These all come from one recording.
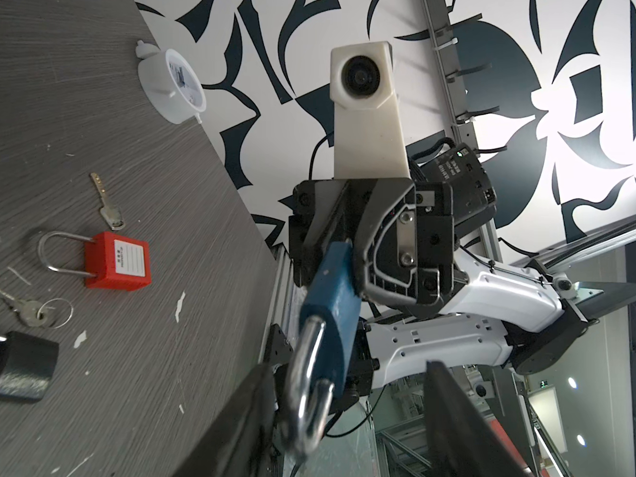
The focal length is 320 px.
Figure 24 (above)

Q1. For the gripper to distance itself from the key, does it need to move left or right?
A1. right

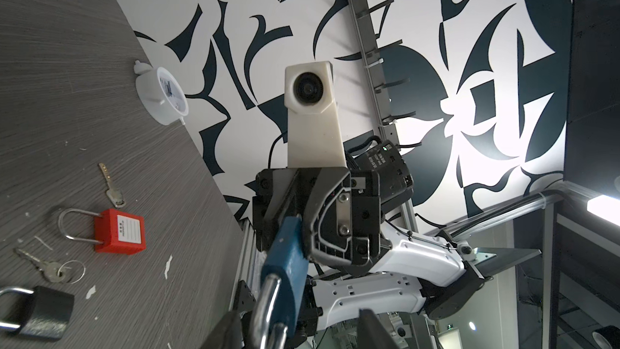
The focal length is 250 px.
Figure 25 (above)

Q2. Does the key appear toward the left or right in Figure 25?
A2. left

